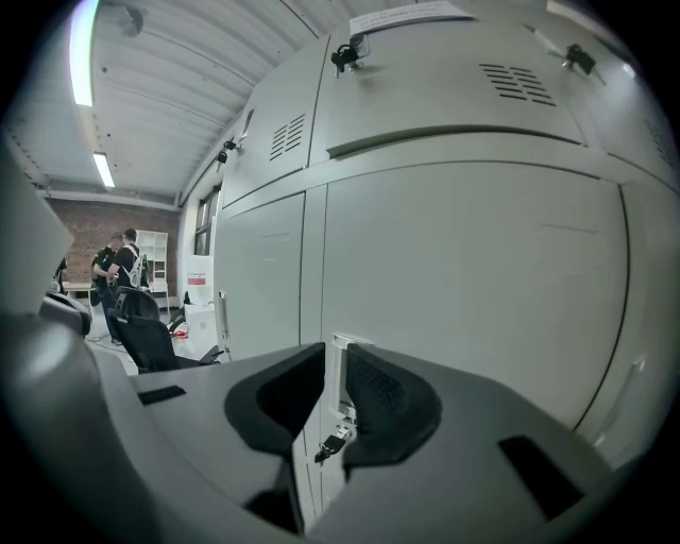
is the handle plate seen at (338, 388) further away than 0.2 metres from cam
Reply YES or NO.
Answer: NO
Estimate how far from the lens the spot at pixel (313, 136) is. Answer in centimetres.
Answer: 16.3
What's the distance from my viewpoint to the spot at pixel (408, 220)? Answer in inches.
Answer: 4.5
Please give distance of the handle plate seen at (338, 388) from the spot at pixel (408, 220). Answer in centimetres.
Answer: 17.8
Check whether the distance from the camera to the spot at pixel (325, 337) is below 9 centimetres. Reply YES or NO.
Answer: NO
